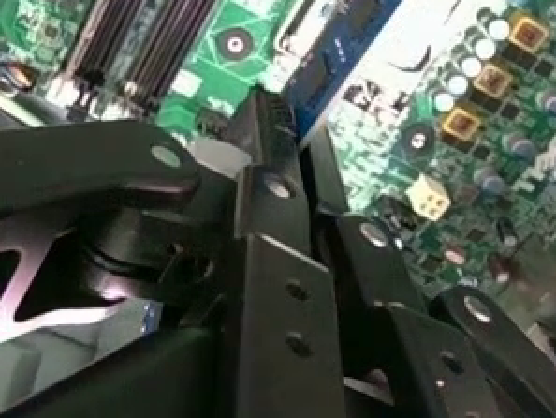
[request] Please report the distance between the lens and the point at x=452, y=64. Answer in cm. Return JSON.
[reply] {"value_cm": 25.4}
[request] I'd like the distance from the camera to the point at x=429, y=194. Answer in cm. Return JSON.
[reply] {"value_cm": 28.1}
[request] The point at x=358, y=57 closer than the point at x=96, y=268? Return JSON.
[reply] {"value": false}
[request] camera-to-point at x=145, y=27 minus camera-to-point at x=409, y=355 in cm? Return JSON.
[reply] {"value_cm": 14.6}
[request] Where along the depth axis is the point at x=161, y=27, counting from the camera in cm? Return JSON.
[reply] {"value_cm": 24.0}
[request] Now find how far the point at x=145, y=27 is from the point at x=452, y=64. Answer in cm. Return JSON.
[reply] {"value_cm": 10.4}
